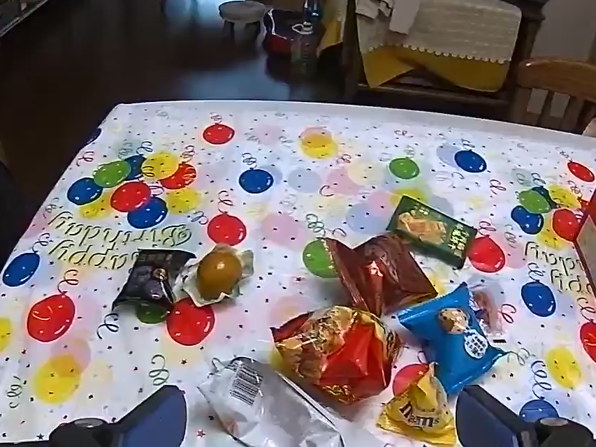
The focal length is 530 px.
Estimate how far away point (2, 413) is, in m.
0.341
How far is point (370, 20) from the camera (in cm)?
191.4
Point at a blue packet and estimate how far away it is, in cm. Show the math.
Position in the image: (449, 327)
Opposite edges: (430, 299), (481, 376)
Size in the image = sqrt((481 - 430)^2 + (376 - 299)^2) = 92 px
True size ≈ 7.6 cm
Distance = focal length * true size / size in the image = 530 * 7.6 / 92 = 43.8 cm
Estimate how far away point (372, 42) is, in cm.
200.8
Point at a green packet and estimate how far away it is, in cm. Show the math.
Position in the image: (433, 233)
Opposite edges: (394, 213), (466, 249)
Size in the image = sqrt((466 - 394)^2 + (249 - 213)^2) = 80 px
True size ≈ 8.1 cm
Distance = focal length * true size / size in the image = 530 * 8.1 / 80 = 53.7 cm
